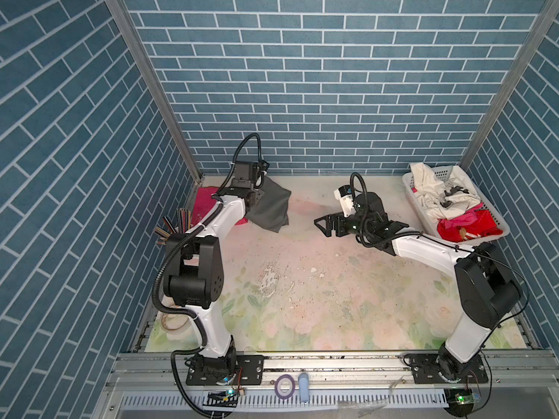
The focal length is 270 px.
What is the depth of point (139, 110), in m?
0.87
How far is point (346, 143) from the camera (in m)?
1.14
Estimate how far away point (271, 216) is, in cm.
105.4
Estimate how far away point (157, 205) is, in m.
0.97
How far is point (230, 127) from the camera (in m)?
1.08
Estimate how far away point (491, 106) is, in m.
1.01
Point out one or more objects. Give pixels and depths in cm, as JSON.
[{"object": "white t shirt", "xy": [450, 198], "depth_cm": 102.0}, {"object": "left circuit board", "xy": [230, 399], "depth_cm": 73.5}, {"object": "red t shirt", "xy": [485, 226], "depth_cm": 95.6}, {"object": "purple tape roll", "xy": [283, 397], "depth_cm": 71.4}, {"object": "aluminium front rail", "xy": [372, 386], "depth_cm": 73.2}]
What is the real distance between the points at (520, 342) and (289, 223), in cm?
82.0
